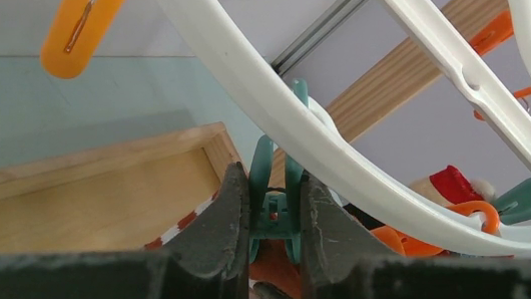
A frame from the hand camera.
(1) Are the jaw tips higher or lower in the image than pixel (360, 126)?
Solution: lower
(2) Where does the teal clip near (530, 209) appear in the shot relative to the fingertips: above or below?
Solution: below
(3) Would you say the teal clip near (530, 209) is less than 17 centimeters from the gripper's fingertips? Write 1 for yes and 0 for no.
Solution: 1
